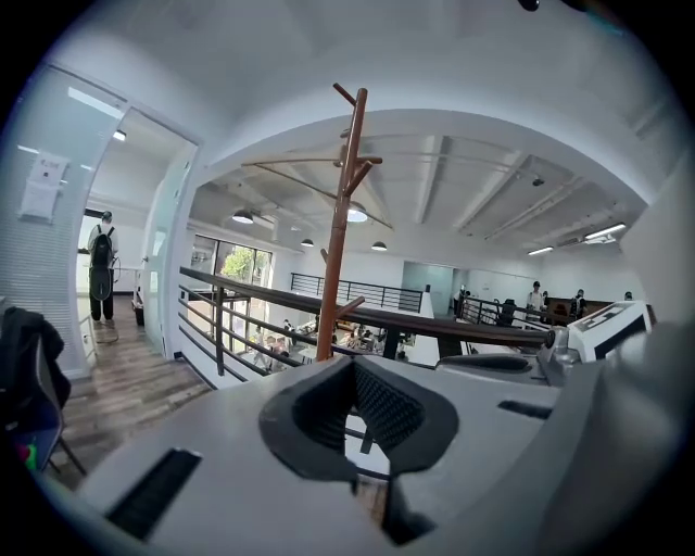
1. Compared with the stand at <338, 249>, is the spot at <421, 150> closer to the camera? Write 1 for yes and 0 for no.
0
2. So which is further, the spot at <359, 299> or the spot at <381, 229>?
The spot at <381, 229>
3. The stand at <338, 249> and the spot at <207, 308>: distance, in m?
About 5.43 m
4. How far is the spot at <359, 299> from the spot at <451, 215>, in m?
About 5.74 m
5. How far do you reckon the spot at <241, 152> is from the spot at <381, 229>, in m?
About 5.23 m
6. From the camera, how far is the spot at <451, 215>, in m?
About 4.65 m
7. Camera distance of the spot at <241, 152>, in m?
About 1.16 m
8. Estimate the camera's range to the spot at <207, 308>. I need it in m.
About 3.83 m
